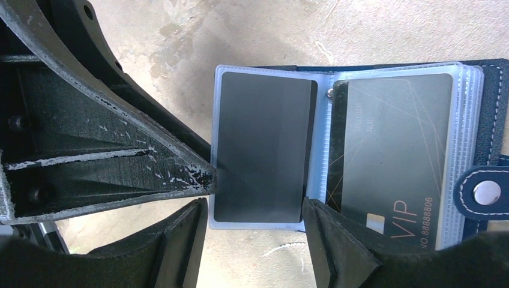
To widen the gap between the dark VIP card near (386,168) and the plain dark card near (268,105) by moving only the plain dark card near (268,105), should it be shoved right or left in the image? Left.
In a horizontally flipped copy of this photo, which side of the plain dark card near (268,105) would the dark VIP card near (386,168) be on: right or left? Left.
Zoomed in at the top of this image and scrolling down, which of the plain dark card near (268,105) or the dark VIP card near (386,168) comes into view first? The plain dark card.
